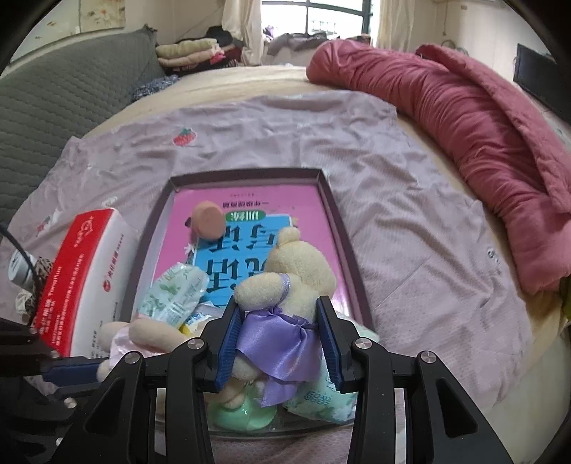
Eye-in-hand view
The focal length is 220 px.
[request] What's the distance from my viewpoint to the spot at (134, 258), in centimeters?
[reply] 19.9 cm.
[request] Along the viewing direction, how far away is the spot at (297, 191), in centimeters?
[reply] Depth: 30.6 cm.
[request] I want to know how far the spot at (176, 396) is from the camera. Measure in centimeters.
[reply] 5.0 cm from the camera.
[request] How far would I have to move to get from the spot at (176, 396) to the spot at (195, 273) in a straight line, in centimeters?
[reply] 13.1 cm
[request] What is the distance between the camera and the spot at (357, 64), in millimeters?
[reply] The camera is 647 mm from the spot at (357, 64).
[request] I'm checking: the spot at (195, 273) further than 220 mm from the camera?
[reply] Nope
